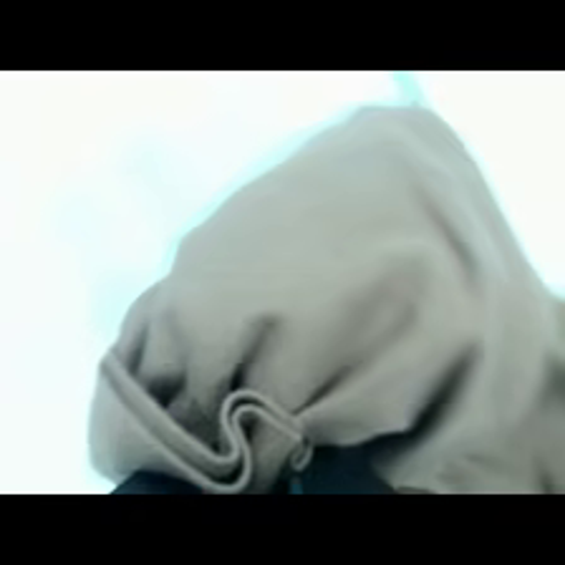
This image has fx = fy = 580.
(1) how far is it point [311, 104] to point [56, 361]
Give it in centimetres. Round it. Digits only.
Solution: 27
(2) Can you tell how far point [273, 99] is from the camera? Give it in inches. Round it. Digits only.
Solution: 16
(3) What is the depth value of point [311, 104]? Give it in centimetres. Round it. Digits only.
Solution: 39
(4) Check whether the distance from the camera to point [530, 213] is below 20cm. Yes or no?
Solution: no
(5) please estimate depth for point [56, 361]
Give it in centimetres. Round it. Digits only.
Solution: 45
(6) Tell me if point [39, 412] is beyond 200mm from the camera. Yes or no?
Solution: yes
